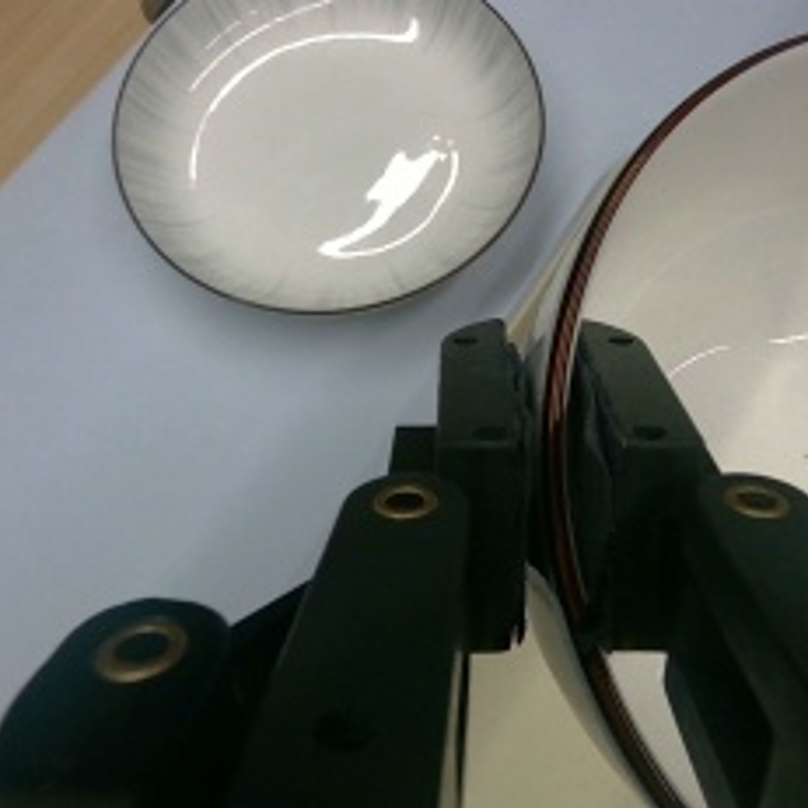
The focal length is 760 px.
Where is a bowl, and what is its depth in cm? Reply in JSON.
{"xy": [330, 124], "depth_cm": 35.1}
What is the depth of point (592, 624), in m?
0.081
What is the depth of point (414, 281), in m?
0.316
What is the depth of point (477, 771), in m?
0.277
